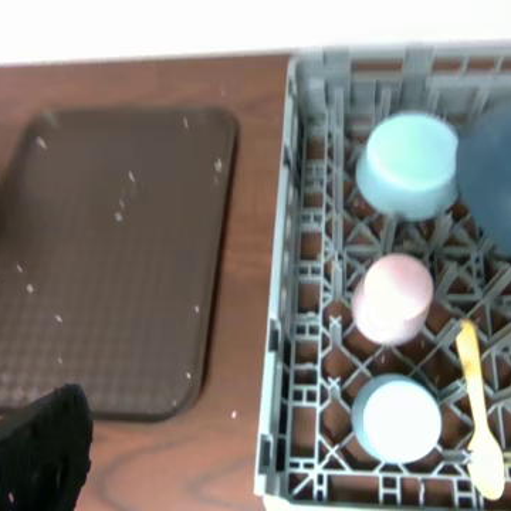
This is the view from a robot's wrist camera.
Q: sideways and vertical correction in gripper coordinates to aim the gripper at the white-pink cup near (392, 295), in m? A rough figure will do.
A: Right 0.07 meters, down 0.12 meters.
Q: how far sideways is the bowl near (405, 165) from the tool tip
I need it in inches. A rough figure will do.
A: Right 4 inches.
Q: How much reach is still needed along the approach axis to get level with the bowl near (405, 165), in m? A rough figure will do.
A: Roughly 0.39 meters.
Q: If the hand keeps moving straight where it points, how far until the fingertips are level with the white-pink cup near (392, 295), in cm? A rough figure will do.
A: Roughly 26 centimeters.
